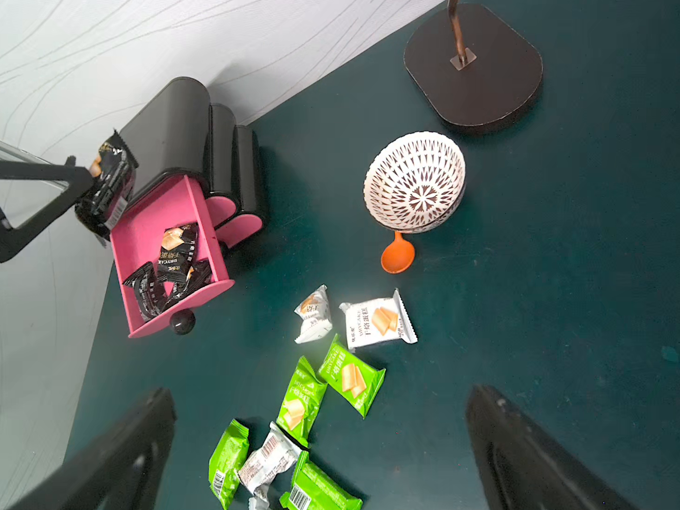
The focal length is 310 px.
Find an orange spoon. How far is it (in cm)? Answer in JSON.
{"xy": [399, 254], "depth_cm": 37.8}
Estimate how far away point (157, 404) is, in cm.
9.3
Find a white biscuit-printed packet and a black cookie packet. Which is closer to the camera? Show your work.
White biscuit-printed packet: at (377, 320), depth ≈ 35.9 cm
Black cookie packet: at (102, 204), depth ≈ 24.3 cm
Depths: 24.3 < 35.9
Closer to the camera: black cookie packet
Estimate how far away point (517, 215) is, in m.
0.331
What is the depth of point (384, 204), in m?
0.389
